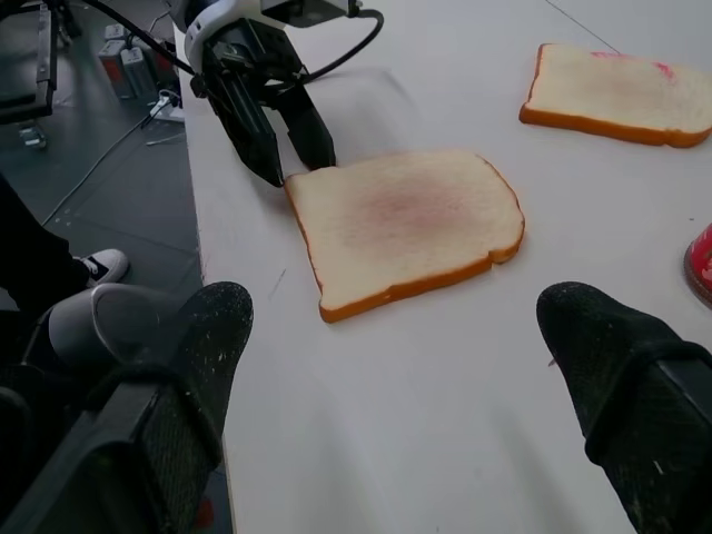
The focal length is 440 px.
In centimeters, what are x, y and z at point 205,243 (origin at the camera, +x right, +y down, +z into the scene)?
(-9.2, -1.6, 27.8)

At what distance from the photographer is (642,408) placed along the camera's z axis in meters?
0.07

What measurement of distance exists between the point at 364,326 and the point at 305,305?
36mm

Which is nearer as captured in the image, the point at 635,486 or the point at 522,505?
the point at 635,486

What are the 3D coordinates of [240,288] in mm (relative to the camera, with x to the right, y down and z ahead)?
(-25, 4, 99)

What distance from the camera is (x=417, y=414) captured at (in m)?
0.21

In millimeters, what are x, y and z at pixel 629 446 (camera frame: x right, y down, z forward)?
(45, 29, 71)

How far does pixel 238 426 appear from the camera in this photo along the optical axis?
209 mm

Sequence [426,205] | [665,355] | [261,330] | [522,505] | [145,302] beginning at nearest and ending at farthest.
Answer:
[665,355], [522,505], [261,330], [426,205], [145,302]

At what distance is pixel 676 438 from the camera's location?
60 millimetres

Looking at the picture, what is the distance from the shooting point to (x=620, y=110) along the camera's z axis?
316 mm

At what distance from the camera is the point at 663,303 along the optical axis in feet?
0.77

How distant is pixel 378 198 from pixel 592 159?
15.8 cm

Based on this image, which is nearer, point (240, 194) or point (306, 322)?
point (306, 322)

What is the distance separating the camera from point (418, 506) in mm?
186

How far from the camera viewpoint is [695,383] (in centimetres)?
6.1

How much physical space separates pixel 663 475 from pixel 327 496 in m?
0.15

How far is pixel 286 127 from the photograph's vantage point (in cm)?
33.9

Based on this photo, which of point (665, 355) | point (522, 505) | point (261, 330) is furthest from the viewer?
point (261, 330)

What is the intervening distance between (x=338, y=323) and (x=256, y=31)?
0.18 m

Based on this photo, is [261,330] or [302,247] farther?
[302,247]

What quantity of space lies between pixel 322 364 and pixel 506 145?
8.30 inches

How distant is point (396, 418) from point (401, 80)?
0.929ft
